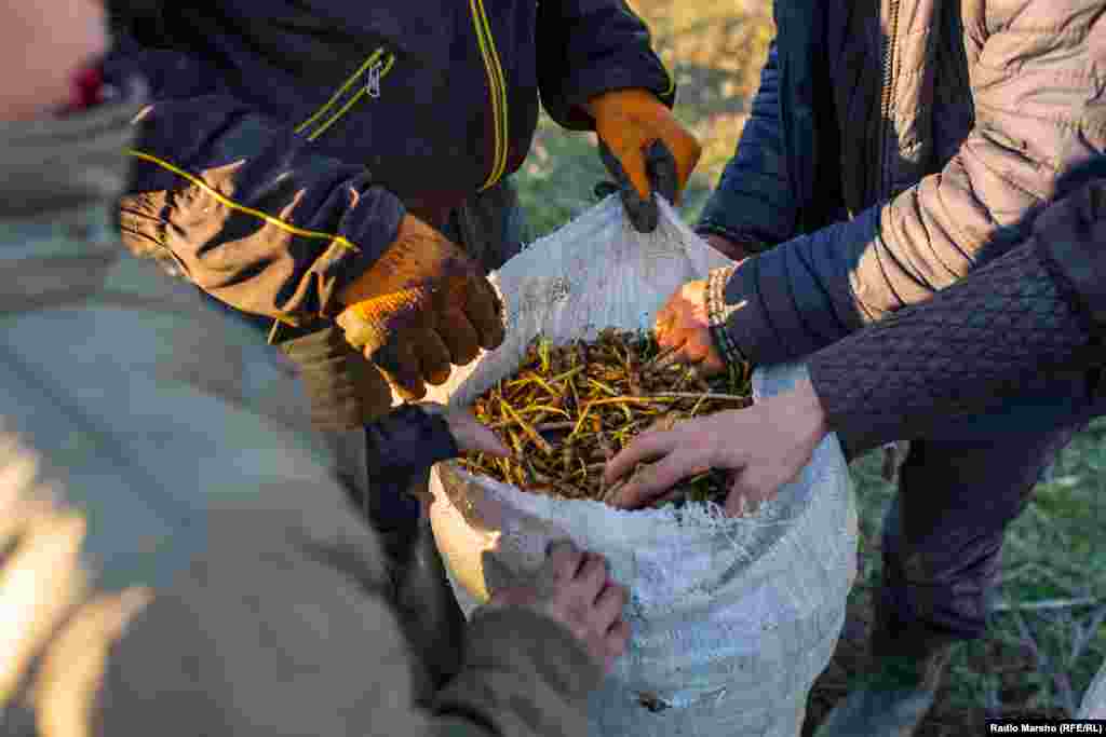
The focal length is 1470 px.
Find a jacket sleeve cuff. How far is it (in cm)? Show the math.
Pixel: (363, 248)
Edges: (320, 313), (393, 194)
Size in pixels = √((393 − 320)² + (313 − 194)²) = 140 px
Actual size ≈ 10.7 cm
Distance = focal length × actual size / size in pixels = 1470 × 10.7 / 140 = 112.3 cm
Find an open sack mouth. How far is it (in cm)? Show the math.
Pixel: (597, 414)
Edges: (460, 461), (750, 393)
Size in pixels = √((750 − 460)² + (461 − 393)²) = 298 px
Actual size ≈ 26.0 cm
Distance = focal length × actual size / size in pixels = 1470 × 26.0 / 298 = 128.3 cm
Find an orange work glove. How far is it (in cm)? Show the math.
Pixel: (420, 311)
Edges: (401, 395), (441, 233)
Size in pixels = √((441 − 401)² + (395 − 233)²) = 167 px
Actual size ≈ 13.4 cm
Distance = focal length × actual size / size in pixels = 1470 × 13.4 / 167 = 118.0 cm
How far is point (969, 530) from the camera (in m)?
1.367
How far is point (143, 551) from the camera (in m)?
0.688
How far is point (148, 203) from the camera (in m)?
1.117
